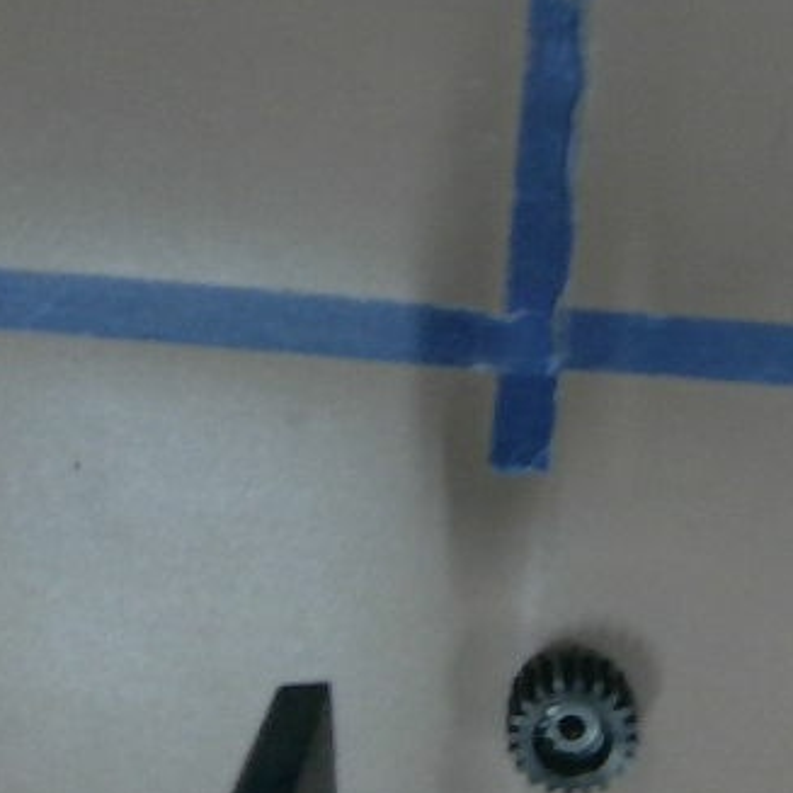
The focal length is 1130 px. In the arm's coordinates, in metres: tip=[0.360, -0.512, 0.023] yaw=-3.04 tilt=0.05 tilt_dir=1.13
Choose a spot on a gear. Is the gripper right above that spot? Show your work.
Gear: at (571, 699)
Where the gripper would land: (572, 643)
Gap right in the image: about -0.001 m
Gap up in the image: about -0.008 m
Image right, in the arm's axes = (cos(yaw), sin(yaw)) = (cos(-3.04), sin(-3.04)) = (-0.995, -0.101)
Image up, in the arm's axes = (-sin(yaw), cos(yaw)) = (0.101, -0.995)
Move = gap right * image right + gap up * image up = -0.001 * (-0.995, -0.101) + (-0.008) * (0.101, -0.995) = (0.000, 0.008) m
Goal = tip + move = (0.360, -0.512) + (0.000, 0.008) = (0.360, -0.504) m
Length of the move = sqrt(0.000^2 + 0.008^2) = 0.008 m
Lined up (within 0.02 m)? 0.008 < 0.02, so yes
